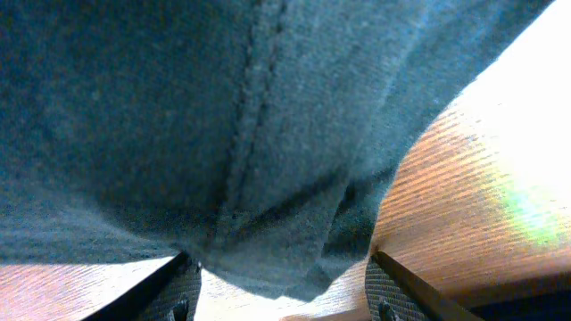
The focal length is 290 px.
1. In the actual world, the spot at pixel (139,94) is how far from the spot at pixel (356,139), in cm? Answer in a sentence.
Going straight from the spot at pixel (139,94) to the spot at pixel (356,139) covers 5.0 centimetres.
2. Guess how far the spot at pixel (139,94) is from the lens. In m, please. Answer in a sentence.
The camera is separated from the spot at pixel (139,94) by 0.063 metres.
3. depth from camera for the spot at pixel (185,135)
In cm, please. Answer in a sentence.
From where the picture was taken, the spot at pixel (185,135) is about 6.9 centimetres away.
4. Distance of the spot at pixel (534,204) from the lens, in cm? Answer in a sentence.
Looking through the camera, the spot at pixel (534,204) is about 8.1 centimetres away.
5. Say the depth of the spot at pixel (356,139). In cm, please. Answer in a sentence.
The spot at pixel (356,139) lies at roughly 6.9 centimetres from the camera.
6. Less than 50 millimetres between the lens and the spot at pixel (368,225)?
No
